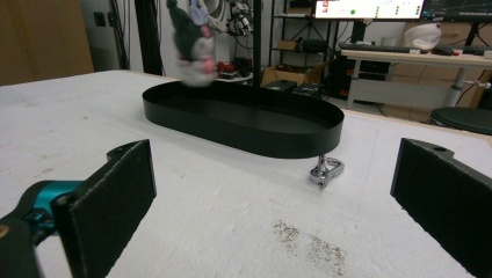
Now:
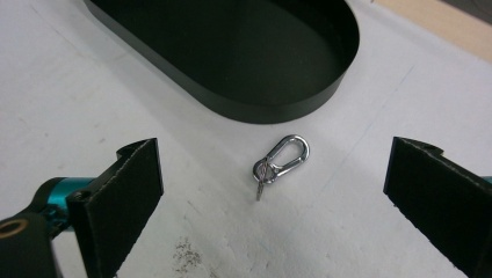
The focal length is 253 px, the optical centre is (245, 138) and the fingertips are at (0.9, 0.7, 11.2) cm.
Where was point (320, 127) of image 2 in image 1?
[341, 157]
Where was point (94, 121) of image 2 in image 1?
[172, 167]
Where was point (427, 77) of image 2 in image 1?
[390, 132]
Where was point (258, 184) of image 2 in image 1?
[318, 183]
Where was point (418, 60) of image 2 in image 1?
[379, 127]
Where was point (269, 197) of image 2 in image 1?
[330, 190]
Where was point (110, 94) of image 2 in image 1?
[181, 154]
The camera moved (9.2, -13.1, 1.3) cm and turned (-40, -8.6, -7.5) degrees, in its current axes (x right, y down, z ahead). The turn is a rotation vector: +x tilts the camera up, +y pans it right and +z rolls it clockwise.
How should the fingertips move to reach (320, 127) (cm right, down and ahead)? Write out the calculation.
Same point in image 1: (341, 157)
Lens distortion: small
Corrected for the turn = (341, 157) rotated by (40, 8.6, 7.5) degrees = (425, -29)
Disparity in y = -29 - 127 = -156 px
Pixels from centre = -29 - 138 = -167 px
Depth = (focal length * move down - pixels from centre * move ahead) / disparity = (253 * (-13.1) - (-167) * 1.3) / (-156) = (-3314.3 - (-217.1)) / (-156) = -3097.2 / (-156) = 19.9 cm
Right of the camera = (x - centre x) * depth / focal length = (320 - 245) * 19.9 / 253 = 5.9 cm
Down from the camera = (y - centre y) * depth / focal length = (127 - 138) * 19.9 / 253 = -0.9 cm
From the fingertips = (right, down, depth) - fingertips = (5.9, -0.9, 19.9) - (0.9, 0.7, 11.2) = (5.0, -1.6, 8.7) cm
Between the fingers? no
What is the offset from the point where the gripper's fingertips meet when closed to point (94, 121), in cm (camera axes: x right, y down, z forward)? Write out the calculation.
Same point in image 1: (172, 167)
Lens distortion: small
Corrected for the turn = (172, 167) rotated by (40, 8.6, 7.5) degrees = (213, -36)
Disparity in y = -36 - 121 = -157 px
Pixels from centre = -36 - 138 = -174 px
Depth = (focal length * move down - pixels from centre * move ahead) / disparity = (253 * (-13.1) - (-174) * 1.3) / (-157) = (-3314.3 - (-226.2)) / (-157) = -3088.1 / (-157) = 19.7 cm
Right of the camera = (x - centre x) * depth / focal length = (94 - 245) * 19.7 / 253 = -11.8 cm
Down from the camera = (y - centre y) * depth / focal length = (121 - 138) * 19.7 / 253 = -1.3 cm
From the fingertips = (right, down, depth) - fingertips = (-11.8, -1.3, 19.7) - (0.9, 0.7, 11.2) = (-12.7, -2.0, 8.5) cm
Between the fingers? no
